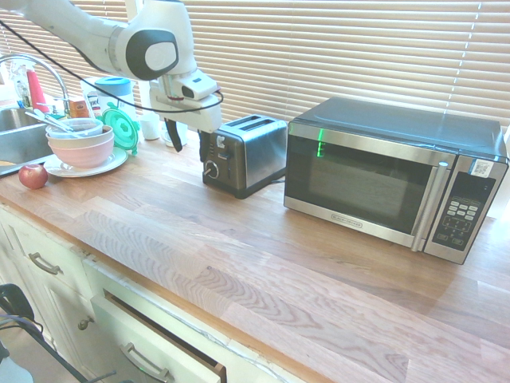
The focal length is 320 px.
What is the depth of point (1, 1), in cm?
38.0
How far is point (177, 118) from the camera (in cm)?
74.1
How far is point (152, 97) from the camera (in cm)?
75.3
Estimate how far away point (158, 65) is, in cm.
57.0
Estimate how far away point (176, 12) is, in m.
0.581
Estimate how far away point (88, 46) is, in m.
0.579
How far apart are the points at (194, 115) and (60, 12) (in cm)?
28.7
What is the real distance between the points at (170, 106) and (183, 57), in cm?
13.2
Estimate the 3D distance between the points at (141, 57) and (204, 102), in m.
0.151
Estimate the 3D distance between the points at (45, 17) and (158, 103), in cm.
27.8
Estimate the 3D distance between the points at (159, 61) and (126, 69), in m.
0.060
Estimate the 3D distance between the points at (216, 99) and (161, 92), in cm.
14.2
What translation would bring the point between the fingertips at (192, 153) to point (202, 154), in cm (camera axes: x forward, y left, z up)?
-4.2, -3.3, -0.7
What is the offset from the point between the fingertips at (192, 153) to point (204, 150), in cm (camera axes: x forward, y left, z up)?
-5.0, -3.8, 0.2
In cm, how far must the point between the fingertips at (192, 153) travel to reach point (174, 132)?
6.7
